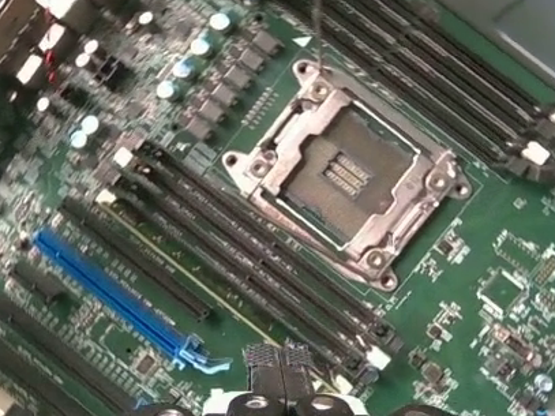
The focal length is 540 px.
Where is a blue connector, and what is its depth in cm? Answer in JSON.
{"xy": [183, 349], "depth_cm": 25.5}
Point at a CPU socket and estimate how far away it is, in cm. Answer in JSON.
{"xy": [344, 173], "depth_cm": 26.0}
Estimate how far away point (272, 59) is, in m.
0.26
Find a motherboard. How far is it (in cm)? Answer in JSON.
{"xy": [280, 152], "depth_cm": 25.6}
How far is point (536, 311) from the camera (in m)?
0.26
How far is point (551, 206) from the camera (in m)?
0.25
